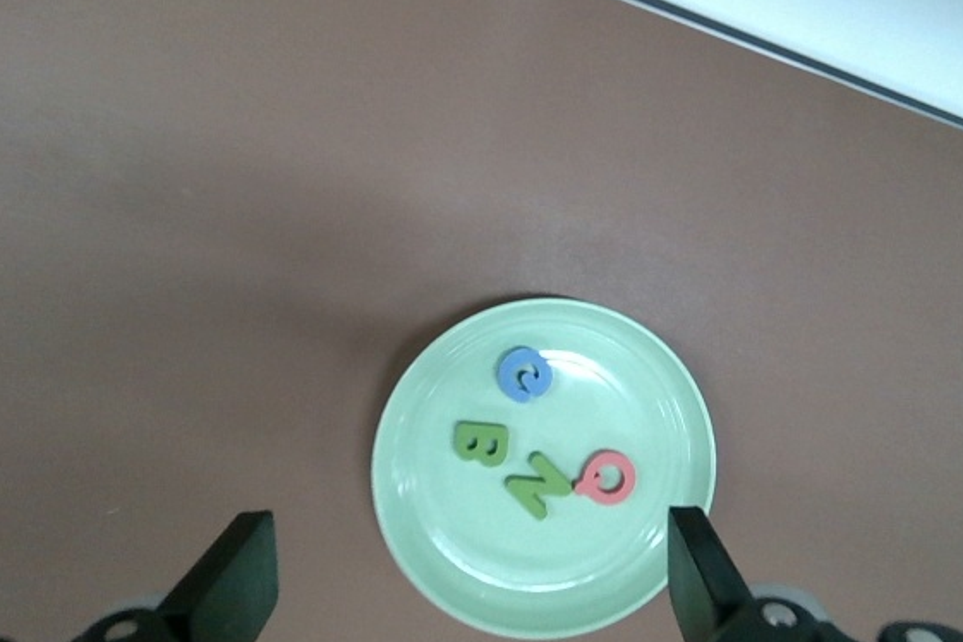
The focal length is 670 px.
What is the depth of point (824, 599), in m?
0.419
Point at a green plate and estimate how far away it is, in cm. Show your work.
Position in the image: (524, 565)
Edges: (455, 614), (627, 317)
Span in the image = sqrt((627 - 455)**2 + (614 - 317)**2) = 343 px
True span ~ 19.8 cm
Distance from the camera = focal length * true span / span in the image = 670 * 19.8 / 343 = 38.7 cm
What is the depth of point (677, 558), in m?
0.138
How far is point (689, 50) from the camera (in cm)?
40.0
